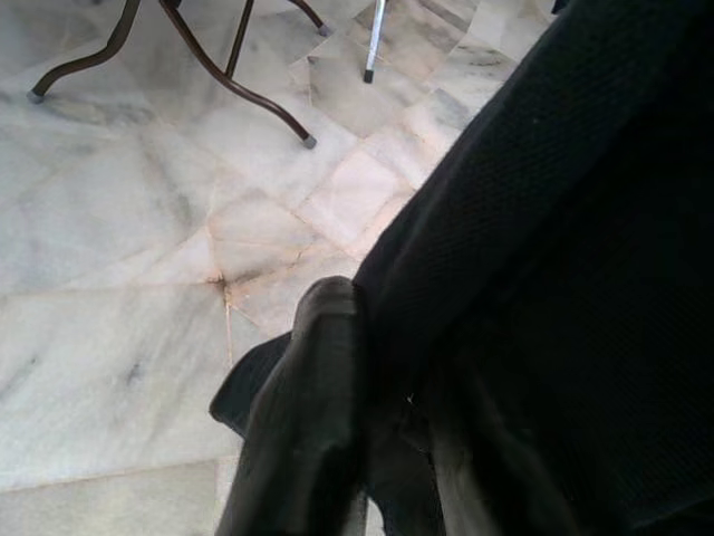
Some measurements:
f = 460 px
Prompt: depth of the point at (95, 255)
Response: Approx. 795 mm.

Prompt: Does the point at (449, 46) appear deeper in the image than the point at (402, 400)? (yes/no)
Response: Yes.

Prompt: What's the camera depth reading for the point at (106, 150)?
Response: Approx. 905 mm.

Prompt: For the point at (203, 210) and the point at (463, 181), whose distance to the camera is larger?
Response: The point at (203, 210).

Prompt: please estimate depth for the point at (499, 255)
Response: Approx. 65 mm.

